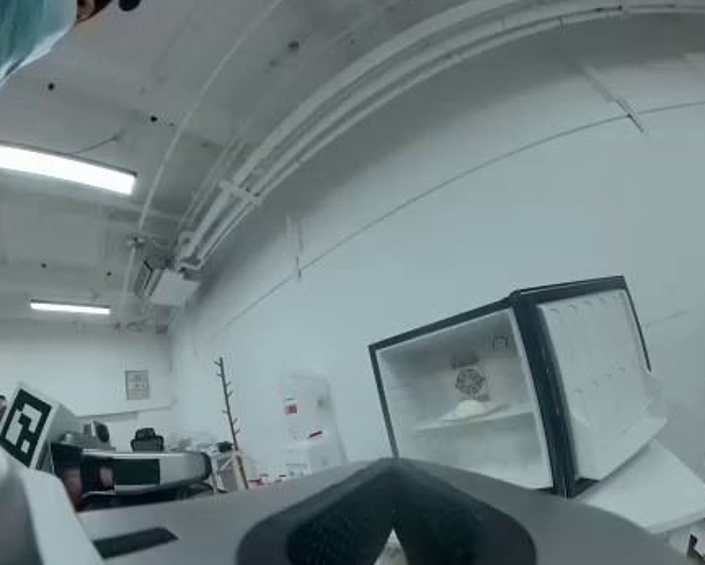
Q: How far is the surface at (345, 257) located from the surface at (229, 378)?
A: 194 centimetres.
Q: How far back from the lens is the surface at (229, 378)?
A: 252 centimetres.
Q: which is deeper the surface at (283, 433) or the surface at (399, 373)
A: The surface at (283, 433).
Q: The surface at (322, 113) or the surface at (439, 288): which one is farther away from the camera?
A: The surface at (322, 113).
